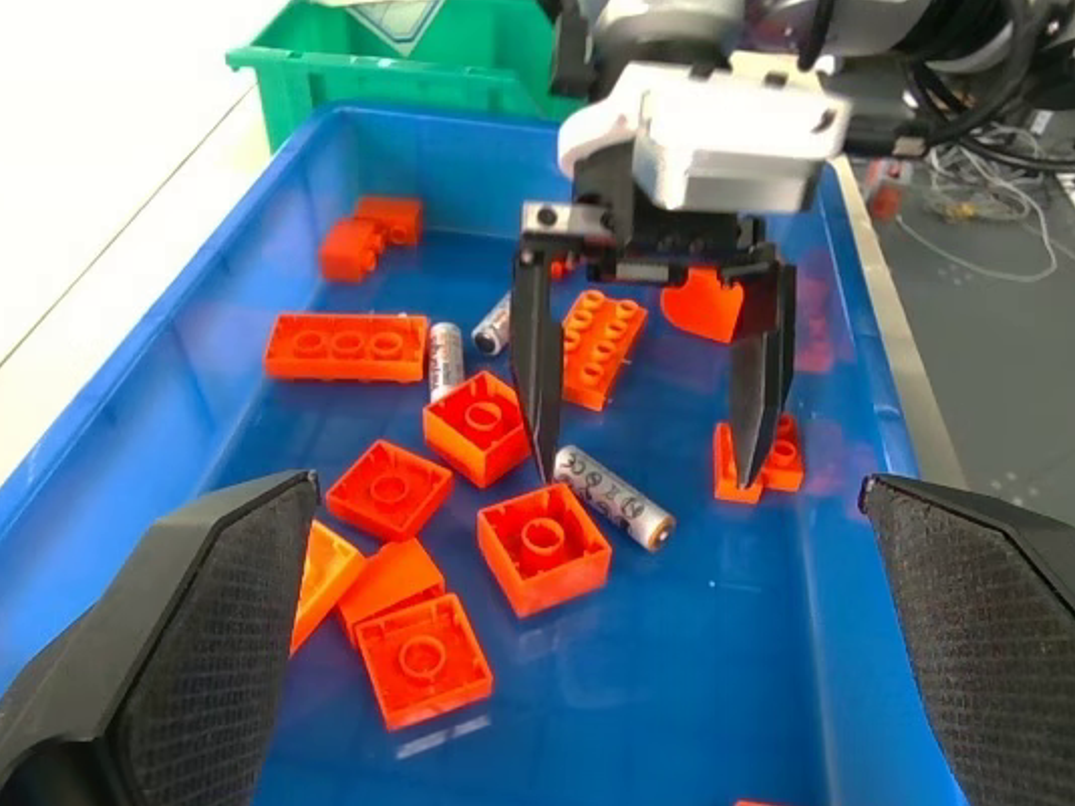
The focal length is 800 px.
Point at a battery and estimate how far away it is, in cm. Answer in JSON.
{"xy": [615, 498], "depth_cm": 25.8}
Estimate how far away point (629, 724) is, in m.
0.219
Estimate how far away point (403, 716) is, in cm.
20.8
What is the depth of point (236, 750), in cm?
7.3
